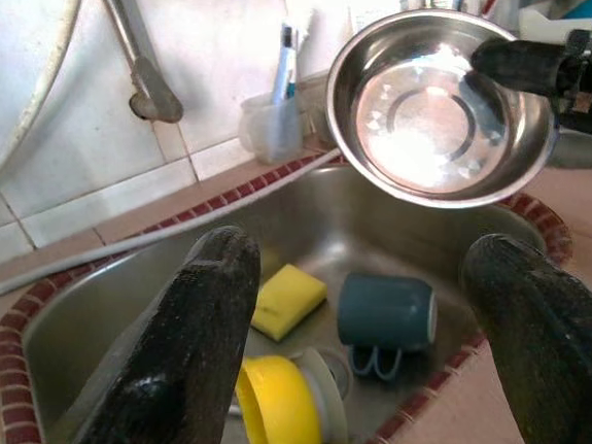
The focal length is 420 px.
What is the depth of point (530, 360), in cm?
7.3
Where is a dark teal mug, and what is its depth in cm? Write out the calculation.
Location: (386, 311)
Endpoints: (338, 323), (434, 331)
Apparent span = sqrt((434 - 338)**2 + (331 - 323)**2) = 96 px
Physical span ~ 9.6 cm
Depth = focal length * physical span / apparent span = 420 * 9.6 / 96 = 42.0 cm
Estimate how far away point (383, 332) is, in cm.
41.1
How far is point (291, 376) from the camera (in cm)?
33.1
